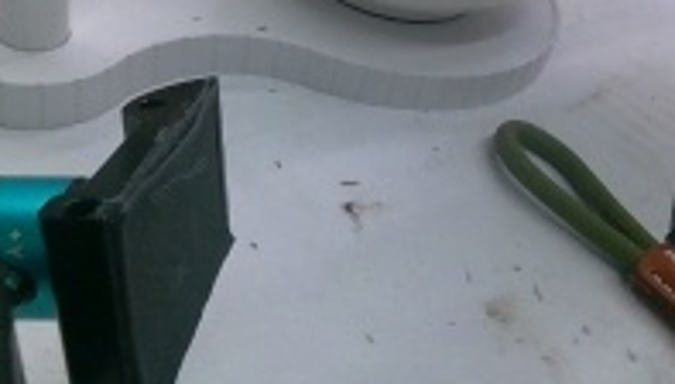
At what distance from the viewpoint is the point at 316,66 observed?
253 millimetres

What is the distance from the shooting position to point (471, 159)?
250 millimetres

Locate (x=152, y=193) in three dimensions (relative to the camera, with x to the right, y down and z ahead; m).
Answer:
(-0.020, 0.000, 0.083)

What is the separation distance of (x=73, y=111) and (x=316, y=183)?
2.89 inches

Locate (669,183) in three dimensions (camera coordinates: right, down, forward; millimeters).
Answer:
(123, -3, 267)

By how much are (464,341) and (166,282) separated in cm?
12.4

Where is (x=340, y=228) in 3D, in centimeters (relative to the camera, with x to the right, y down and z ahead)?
(0.1, 1.0, 21.5)

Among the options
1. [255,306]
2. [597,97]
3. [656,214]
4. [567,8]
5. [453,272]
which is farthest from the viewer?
[567,8]

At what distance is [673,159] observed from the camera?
278 mm

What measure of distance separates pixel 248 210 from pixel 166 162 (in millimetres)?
125

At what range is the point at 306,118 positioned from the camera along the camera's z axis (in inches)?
9.69

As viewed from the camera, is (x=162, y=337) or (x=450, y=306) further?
(x=450, y=306)

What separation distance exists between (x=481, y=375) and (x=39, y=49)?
15.4 cm

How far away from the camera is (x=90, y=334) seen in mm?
80

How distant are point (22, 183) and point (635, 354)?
0.174 metres

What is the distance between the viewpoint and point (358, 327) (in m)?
0.192

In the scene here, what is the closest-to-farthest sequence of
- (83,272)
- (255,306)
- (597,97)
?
(83,272) → (255,306) → (597,97)

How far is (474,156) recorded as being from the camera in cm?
25.2

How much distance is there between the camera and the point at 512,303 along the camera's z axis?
20.9 cm

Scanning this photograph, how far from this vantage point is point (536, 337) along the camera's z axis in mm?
202

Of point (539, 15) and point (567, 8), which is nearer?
point (539, 15)

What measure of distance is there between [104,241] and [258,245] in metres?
0.128

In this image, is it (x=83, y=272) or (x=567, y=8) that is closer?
(x=83, y=272)
